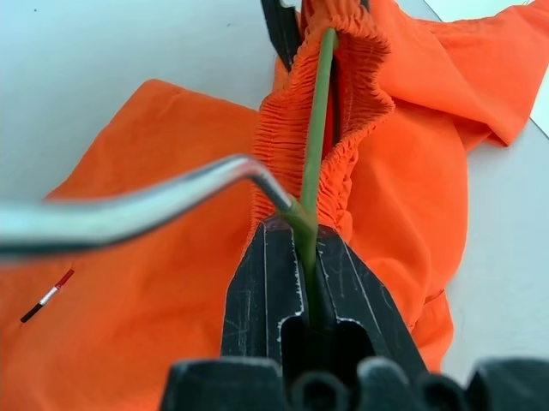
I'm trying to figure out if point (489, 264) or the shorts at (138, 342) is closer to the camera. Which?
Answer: the shorts at (138, 342)
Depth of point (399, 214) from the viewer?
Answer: 179 millimetres
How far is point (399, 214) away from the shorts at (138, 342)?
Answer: 151 millimetres
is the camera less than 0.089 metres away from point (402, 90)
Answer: no
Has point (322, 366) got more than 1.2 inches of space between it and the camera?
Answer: yes
